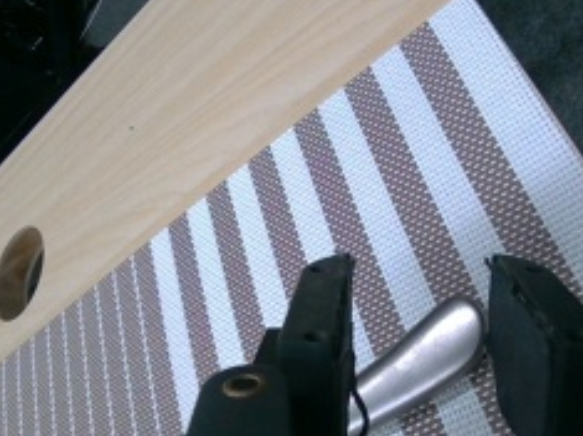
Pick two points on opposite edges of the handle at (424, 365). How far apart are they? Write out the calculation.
True size ≈ 1.5 cm
Endpoints: (402, 339), (442, 387)
Apparent size = √((442 - 402)² + (387 - 339)²) = 62 px
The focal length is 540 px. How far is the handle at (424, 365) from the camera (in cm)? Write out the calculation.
Depth = focal length · true size / apparent size = 540 · 1.5 / 62 = 13.1 cm
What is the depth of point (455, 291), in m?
0.14
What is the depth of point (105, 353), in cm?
21.8
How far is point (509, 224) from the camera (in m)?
0.14
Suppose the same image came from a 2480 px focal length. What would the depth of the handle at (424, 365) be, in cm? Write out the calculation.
Depth = focal length · true size / apparent size = 2480 · 1.5 / 62 = 60.0 cm
